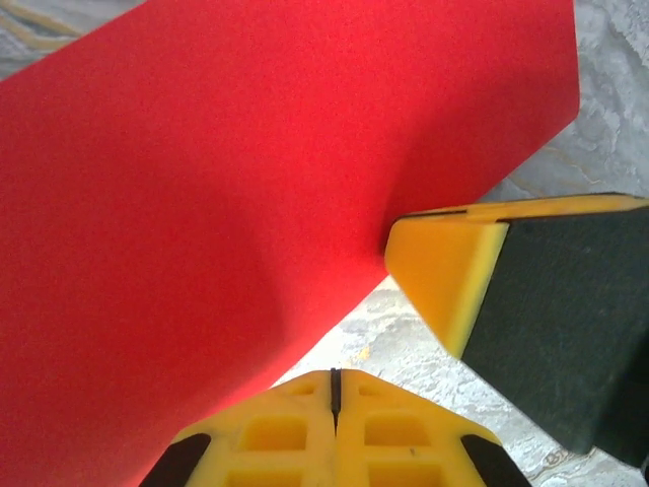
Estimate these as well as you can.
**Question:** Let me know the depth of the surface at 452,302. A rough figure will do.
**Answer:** Roughly 4 inches.

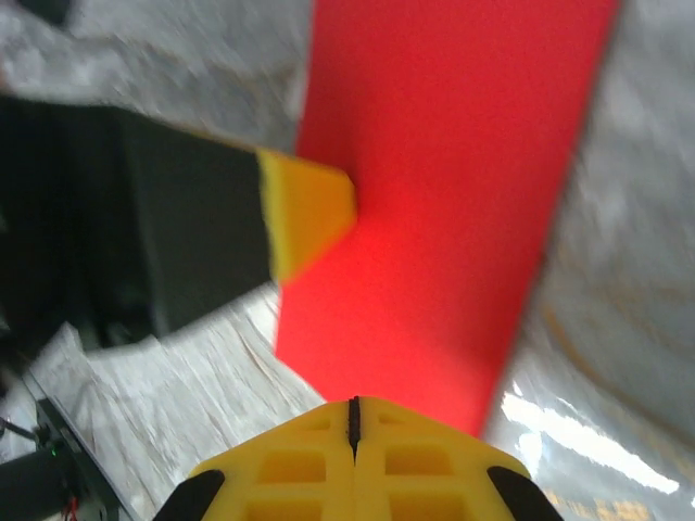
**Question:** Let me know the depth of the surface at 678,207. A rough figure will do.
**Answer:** Roughly 3 inches.

